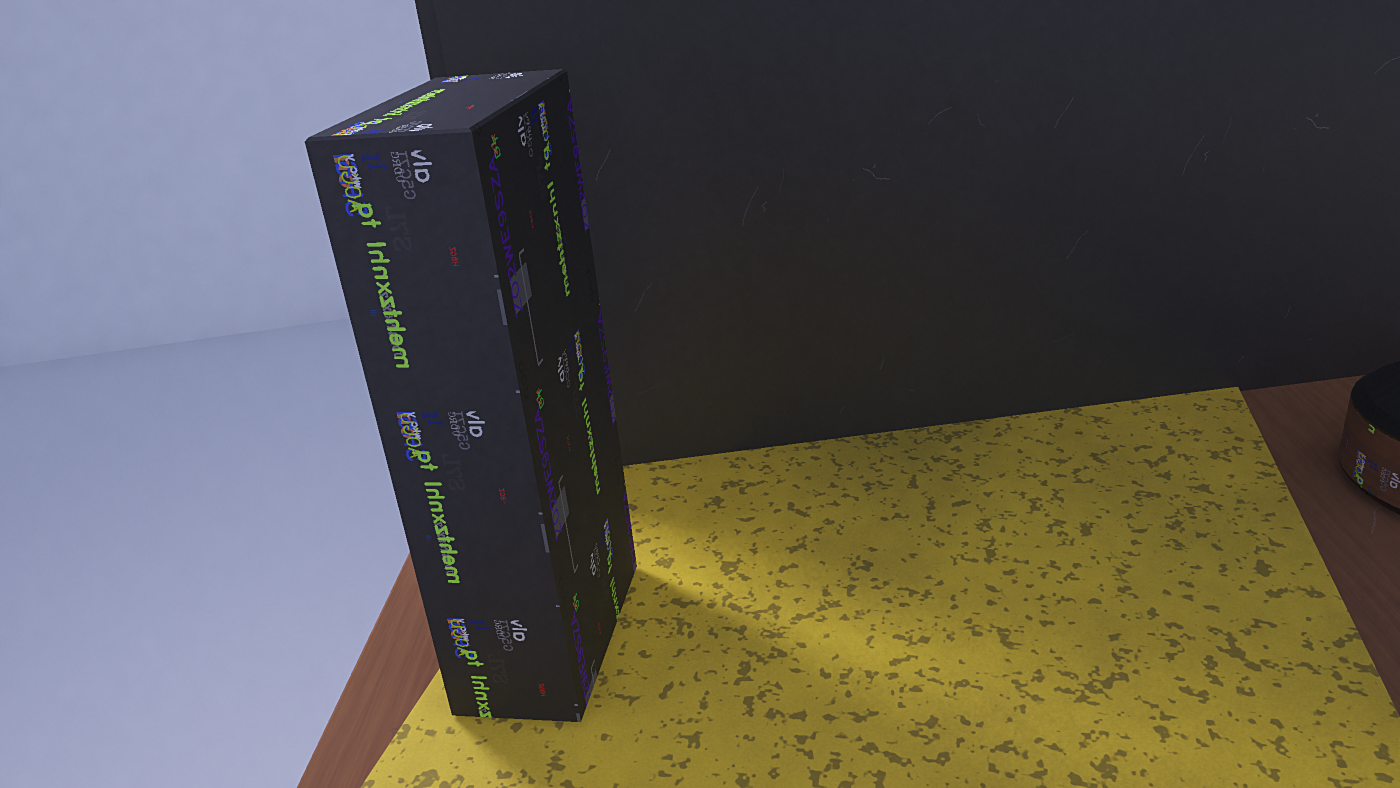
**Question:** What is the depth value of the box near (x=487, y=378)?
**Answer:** Approximately 265 mm

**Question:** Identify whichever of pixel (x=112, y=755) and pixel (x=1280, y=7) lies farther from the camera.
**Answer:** Pixel (x=112, y=755)

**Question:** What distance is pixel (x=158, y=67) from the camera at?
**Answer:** Approximately 2985 mm

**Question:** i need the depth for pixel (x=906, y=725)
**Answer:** Approximately 303 mm

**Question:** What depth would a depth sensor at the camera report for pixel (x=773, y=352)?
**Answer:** Approximately 438 mm

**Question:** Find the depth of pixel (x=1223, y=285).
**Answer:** Approximately 447 mm

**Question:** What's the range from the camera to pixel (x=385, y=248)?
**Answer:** Approximately 253 mm

